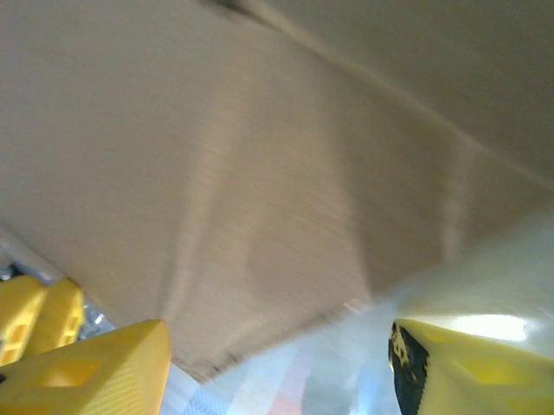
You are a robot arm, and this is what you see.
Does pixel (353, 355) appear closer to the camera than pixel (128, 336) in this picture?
Nope.
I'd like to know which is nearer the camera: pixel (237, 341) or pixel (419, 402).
Pixel (419, 402), it seems.
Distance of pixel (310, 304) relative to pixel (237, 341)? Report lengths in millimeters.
roughly 69mm
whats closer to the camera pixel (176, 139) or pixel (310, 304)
pixel (176, 139)
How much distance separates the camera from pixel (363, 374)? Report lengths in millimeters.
Pixel (363, 374) sits about 127mm away.
